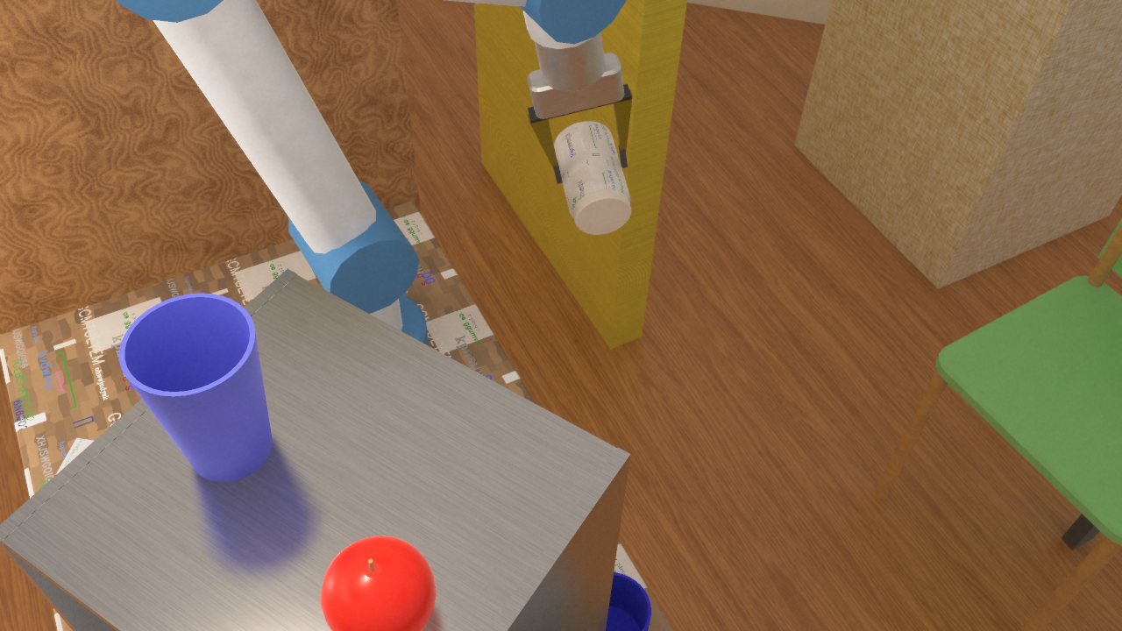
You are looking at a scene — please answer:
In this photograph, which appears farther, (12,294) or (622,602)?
(12,294)

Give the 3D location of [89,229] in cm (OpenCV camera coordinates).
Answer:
(-56.5, -10.4, 121.1)

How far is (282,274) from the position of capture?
2.420 feet

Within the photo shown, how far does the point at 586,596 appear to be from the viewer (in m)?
0.724

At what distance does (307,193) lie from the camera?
3.226 ft

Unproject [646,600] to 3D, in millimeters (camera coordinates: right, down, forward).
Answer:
(82, 275, 972)

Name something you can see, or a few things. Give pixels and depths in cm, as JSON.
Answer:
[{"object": "cup", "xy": [195, 358], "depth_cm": 61.3}]

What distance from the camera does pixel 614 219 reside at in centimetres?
124.0

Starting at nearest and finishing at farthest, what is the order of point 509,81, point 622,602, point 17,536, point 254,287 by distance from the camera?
1. point 17,536
2. point 622,602
3. point 254,287
4. point 509,81

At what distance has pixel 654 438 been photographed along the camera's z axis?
2.210 m

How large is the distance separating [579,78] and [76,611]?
2.289ft

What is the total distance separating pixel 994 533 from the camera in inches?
81.93

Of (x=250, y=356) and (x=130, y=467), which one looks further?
(x=130, y=467)

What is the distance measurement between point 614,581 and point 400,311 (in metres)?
0.423

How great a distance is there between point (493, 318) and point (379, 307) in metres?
1.294

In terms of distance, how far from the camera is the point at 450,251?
2560mm

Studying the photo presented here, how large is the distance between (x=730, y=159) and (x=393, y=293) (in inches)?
73.10

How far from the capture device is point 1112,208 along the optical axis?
8.764 ft
